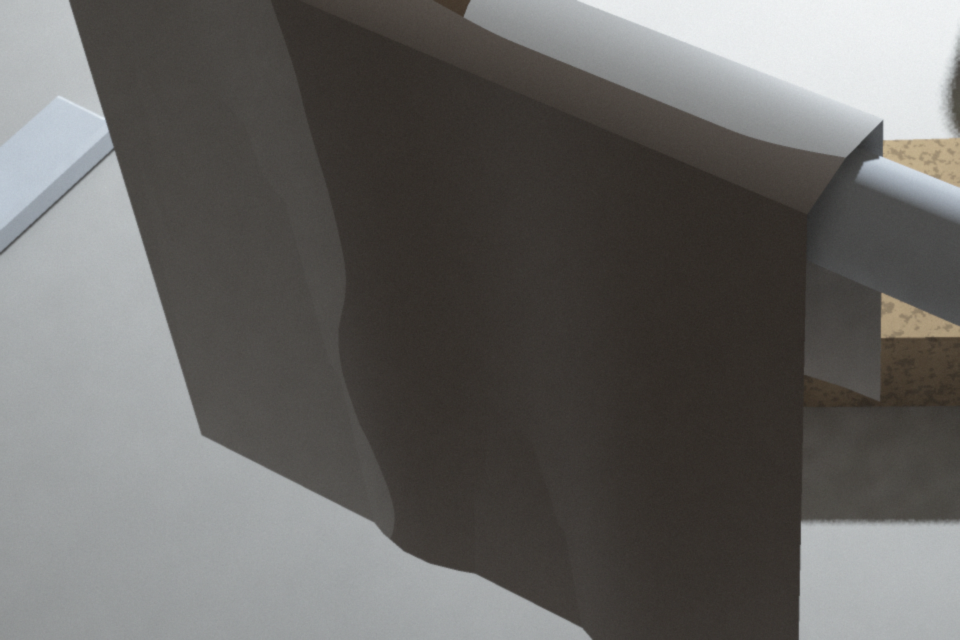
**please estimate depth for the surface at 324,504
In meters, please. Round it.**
0.59m.

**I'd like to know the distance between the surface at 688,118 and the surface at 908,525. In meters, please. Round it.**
0.25m.

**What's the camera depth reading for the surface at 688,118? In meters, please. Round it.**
0.34m.

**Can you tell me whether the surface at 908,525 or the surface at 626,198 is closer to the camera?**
The surface at 626,198.

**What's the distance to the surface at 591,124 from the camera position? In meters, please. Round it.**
0.35m.

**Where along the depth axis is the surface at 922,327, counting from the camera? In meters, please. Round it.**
0.56m.

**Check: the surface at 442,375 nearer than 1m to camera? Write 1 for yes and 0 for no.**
1

